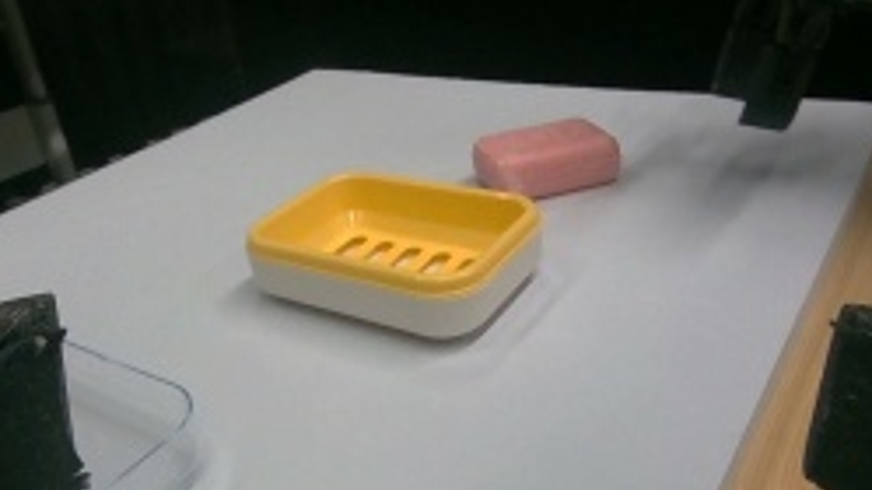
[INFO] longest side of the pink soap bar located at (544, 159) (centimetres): 8.4
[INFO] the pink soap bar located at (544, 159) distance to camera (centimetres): 44.2
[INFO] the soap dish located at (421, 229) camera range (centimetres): 40.8
